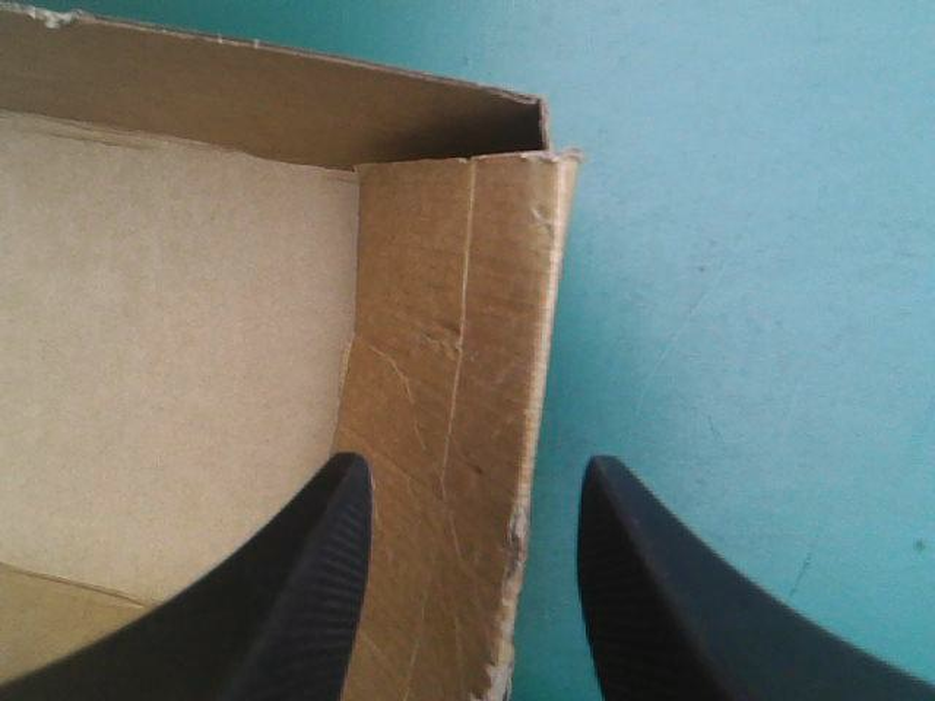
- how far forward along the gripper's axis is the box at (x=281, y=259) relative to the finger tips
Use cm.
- 14.8 cm forward.
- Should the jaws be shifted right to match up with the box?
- no
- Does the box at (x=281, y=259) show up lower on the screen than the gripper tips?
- No.
